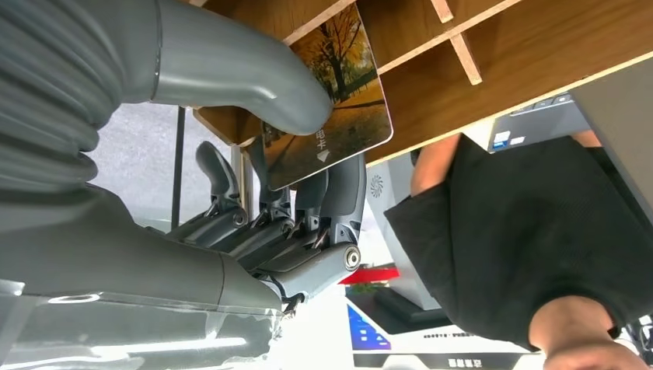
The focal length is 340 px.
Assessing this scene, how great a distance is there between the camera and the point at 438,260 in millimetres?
691

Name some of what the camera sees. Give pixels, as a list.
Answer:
- rack [533, 45]
- card [340, 92]

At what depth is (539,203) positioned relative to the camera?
0.626 m

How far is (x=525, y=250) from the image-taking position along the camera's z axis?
2.025 feet

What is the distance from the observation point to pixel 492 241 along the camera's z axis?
64.4 cm

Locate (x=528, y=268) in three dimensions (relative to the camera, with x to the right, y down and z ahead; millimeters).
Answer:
(370, 153, 607)

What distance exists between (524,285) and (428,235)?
0.193 m

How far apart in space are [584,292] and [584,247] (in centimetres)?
7.7

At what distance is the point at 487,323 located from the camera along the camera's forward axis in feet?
2.069

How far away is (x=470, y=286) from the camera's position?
2.134 feet

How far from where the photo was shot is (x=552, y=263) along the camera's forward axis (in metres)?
0.592

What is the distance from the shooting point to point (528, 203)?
2.082 feet

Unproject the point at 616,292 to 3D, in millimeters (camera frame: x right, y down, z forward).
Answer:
(481, 179, 548)
